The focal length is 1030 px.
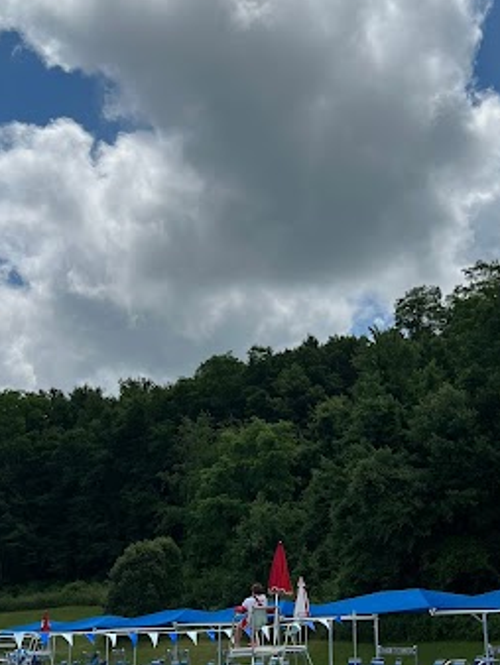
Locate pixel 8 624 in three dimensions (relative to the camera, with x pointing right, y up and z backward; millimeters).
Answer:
(-16528, -20127, -71494)

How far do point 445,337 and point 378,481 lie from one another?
74.2 feet

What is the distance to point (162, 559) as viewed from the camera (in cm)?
6473

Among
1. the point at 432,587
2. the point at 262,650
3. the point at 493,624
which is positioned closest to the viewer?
the point at 262,650

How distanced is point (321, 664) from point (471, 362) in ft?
69.8

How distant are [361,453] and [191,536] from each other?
84.9ft

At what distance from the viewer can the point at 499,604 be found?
24.0m

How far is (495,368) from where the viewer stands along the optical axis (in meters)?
53.4

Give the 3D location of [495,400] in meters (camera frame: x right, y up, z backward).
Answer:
(12.36, -3.44, -51.17)

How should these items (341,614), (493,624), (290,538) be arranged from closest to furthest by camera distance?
(341,614) → (493,624) → (290,538)

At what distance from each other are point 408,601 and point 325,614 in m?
3.16

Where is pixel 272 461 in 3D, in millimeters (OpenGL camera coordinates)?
(1598, -8964, -71223)

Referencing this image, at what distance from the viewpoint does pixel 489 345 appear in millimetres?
56199

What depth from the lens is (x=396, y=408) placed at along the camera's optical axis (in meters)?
51.7

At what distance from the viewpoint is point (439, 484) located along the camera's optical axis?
151 feet

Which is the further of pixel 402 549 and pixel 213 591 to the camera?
pixel 213 591

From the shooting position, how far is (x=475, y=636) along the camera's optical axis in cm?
3848

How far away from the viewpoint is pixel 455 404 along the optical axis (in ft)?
158

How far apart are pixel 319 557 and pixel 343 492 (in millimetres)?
6567

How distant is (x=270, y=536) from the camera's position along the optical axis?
199 ft

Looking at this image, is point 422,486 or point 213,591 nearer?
point 422,486

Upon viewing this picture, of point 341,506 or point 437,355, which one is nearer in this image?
point 341,506

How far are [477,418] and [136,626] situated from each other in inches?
749
